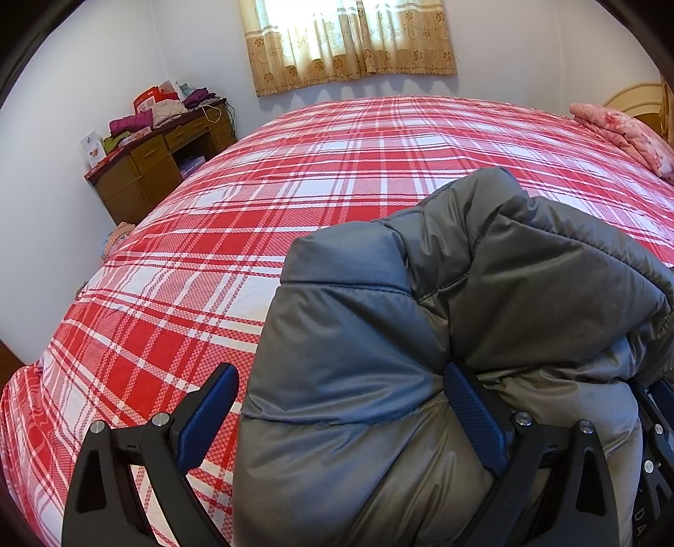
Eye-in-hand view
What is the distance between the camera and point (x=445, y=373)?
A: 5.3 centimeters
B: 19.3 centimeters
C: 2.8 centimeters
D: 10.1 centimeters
D
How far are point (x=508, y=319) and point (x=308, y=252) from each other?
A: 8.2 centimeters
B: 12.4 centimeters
A
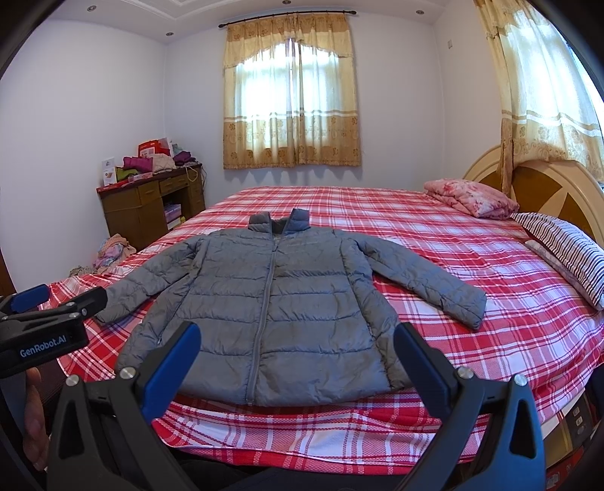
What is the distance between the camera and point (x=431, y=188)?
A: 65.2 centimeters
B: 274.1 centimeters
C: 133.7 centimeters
C
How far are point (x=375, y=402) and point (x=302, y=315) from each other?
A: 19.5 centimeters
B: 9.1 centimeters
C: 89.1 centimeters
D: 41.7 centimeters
A
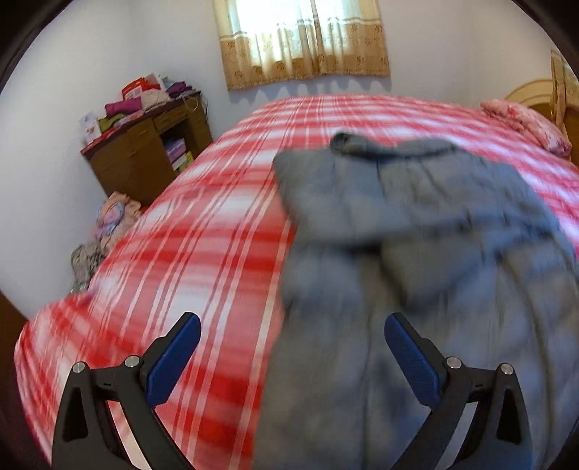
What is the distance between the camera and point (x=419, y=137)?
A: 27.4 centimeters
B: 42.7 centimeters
B
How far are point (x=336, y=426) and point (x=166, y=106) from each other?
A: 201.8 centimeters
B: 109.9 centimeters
A
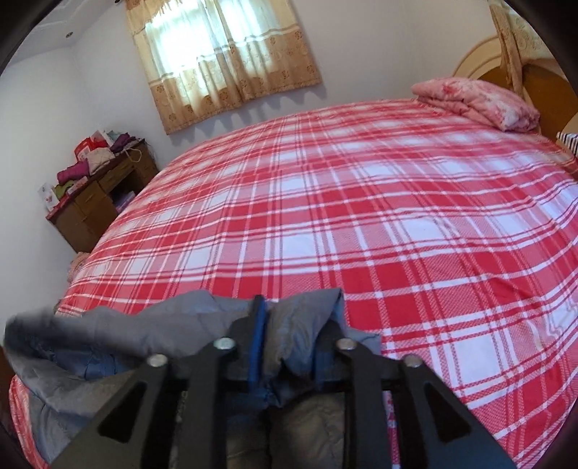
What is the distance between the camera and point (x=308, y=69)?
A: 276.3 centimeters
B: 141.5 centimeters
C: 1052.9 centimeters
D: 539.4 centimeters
B
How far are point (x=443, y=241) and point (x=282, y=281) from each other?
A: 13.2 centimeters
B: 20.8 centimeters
B
